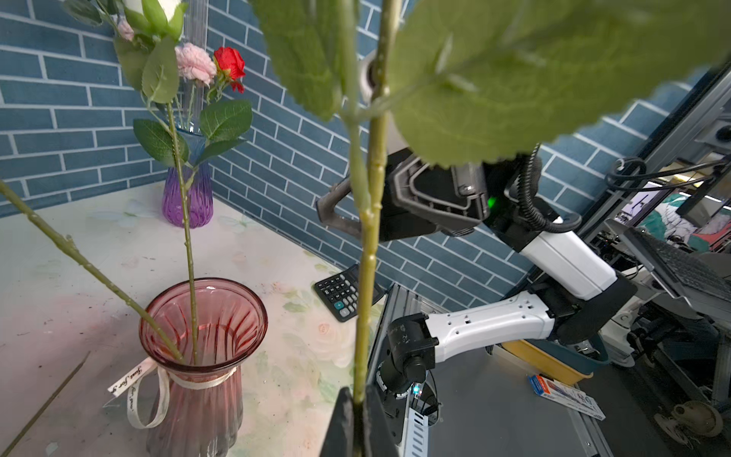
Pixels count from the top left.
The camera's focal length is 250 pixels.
Would the leaf at pixel (161, 67) be too wide to fit between fingers spread 0.06 metres apart?
Options: Yes | No
Answer:
No
The direction from the leaf at pixel (161, 67) to the black calculator at pixel (336, 289) in the image: down or up?
Options: up | down
Answer:
down
Which horizontal direction in the frame leads the leaf at pixel (161, 67) to the black calculator at pixel (336, 289)?
Options: left | right
Answer:
right
